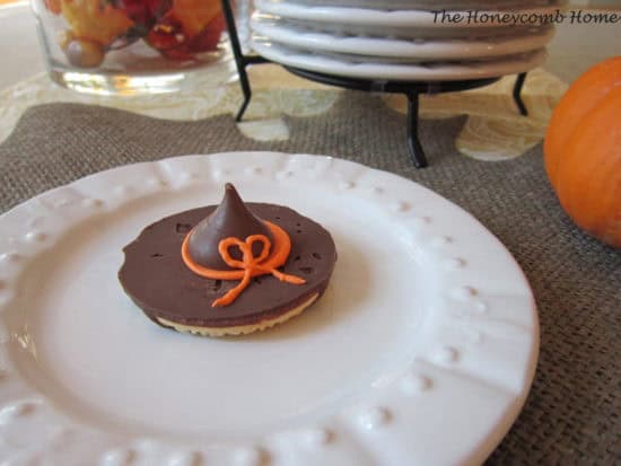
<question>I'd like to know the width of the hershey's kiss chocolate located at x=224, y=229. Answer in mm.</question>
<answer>20</answer>
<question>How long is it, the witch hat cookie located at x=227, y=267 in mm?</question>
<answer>58</answer>
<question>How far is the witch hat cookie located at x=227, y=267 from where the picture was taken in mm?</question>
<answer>223</answer>
